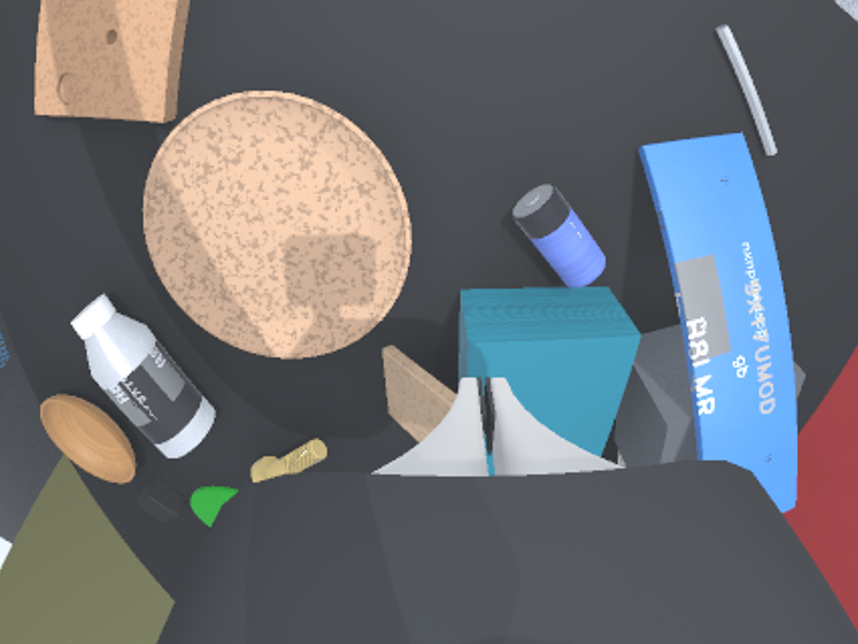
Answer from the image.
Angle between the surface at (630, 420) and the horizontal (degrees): 90°
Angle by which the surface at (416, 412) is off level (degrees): 51°
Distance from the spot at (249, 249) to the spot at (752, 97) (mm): 289 millimetres
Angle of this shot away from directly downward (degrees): 34°
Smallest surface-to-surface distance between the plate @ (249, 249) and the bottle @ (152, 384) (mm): 34 millimetres
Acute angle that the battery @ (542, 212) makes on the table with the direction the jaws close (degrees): 49°
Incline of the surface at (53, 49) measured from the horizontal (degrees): 0°
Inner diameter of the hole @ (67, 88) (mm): 18 millimetres
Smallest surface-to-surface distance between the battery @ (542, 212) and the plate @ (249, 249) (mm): 49 millimetres
